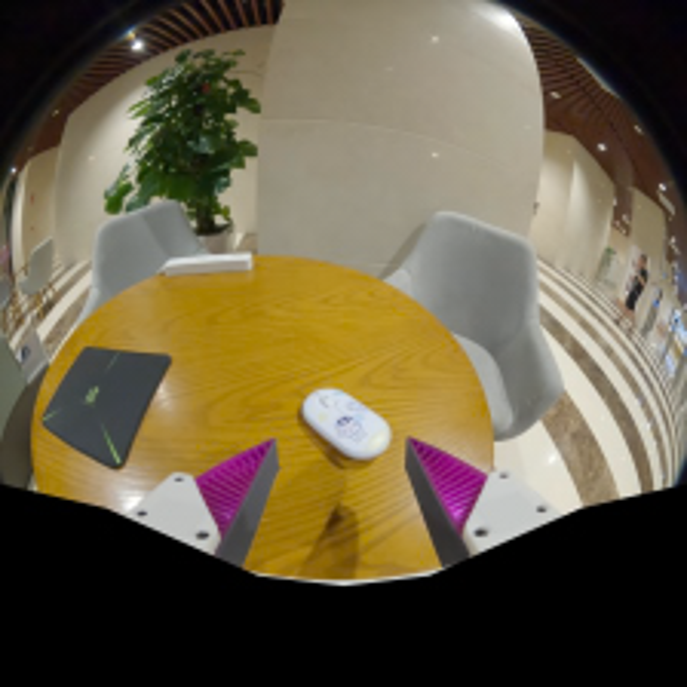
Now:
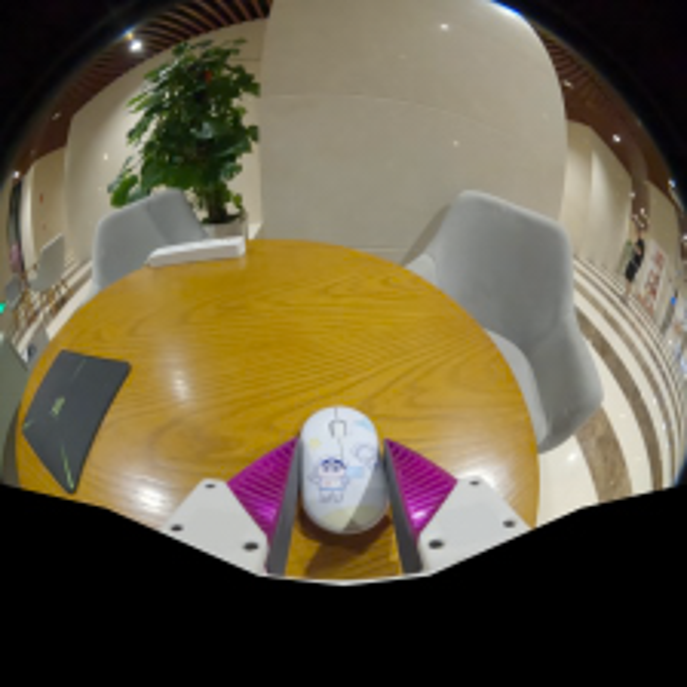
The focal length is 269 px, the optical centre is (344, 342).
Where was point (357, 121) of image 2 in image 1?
[346, 146]
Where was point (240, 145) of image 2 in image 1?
[234, 161]
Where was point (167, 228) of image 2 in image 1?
[164, 238]
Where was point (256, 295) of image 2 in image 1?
[271, 304]
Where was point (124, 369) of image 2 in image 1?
[164, 361]
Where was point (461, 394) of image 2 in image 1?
[430, 373]
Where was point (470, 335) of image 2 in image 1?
[437, 334]
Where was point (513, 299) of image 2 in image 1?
[481, 307]
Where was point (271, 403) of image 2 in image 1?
[298, 379]
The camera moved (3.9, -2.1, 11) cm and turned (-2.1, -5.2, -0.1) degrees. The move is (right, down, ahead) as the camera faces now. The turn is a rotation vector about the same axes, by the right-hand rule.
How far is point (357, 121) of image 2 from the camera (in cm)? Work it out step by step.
Same point in image 1: (346, 146)
Lens distortion: too large to triangulate
Estimated depth ≈ 67.4 cm
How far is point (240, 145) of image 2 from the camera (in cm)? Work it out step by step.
Same point in image 1: (234, 161)
Lens distortion: too large to triangulate
Estimated depth ≈ 96.3 cm
